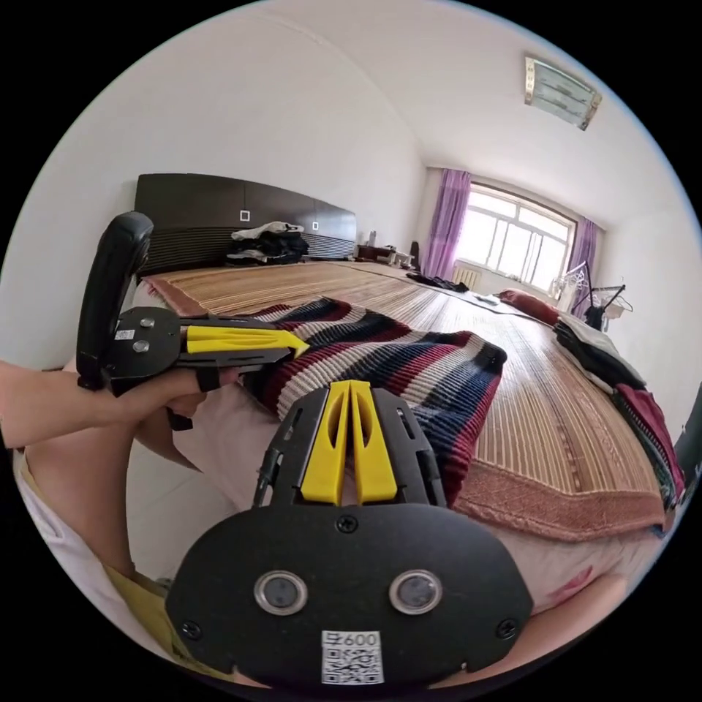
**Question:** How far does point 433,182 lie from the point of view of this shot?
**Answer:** ~3.92 meters

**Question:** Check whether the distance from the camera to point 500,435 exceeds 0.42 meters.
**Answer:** no

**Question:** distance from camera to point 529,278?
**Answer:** ~3.81 meters

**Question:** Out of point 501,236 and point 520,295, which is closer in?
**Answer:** point 520,295

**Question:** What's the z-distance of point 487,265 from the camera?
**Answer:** ~4.28 meters

